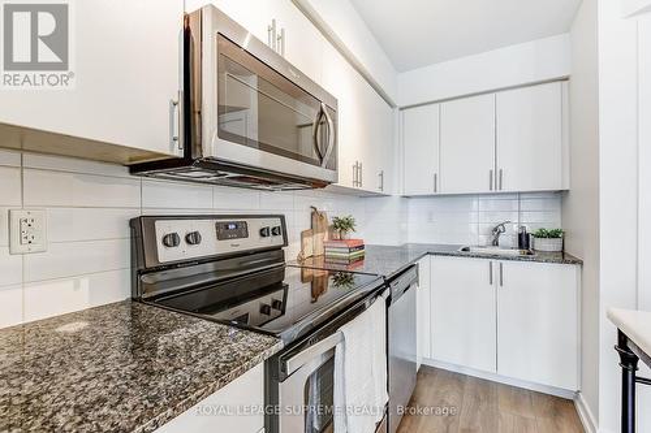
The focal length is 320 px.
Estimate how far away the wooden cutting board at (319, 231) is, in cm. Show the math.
Opposite edges: (319, 209), (319, 255)
Physical size ≈ 31.1 cm
Size in pixels = 255 - 209 = 46 px
Depth = focal length * physical size / size in pixels = 320 * 31.1 / 46 = 216.3 cm
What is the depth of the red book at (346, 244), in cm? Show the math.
Opposite edges: (324, 243), (364, 243)
Physical size ≈ 25.3 cm
Size in pixels = 364 - 324 = 40 px
Depth = focal length * physical size / size in pixels = 320 * 25.3 / 40 = 202.4 cm
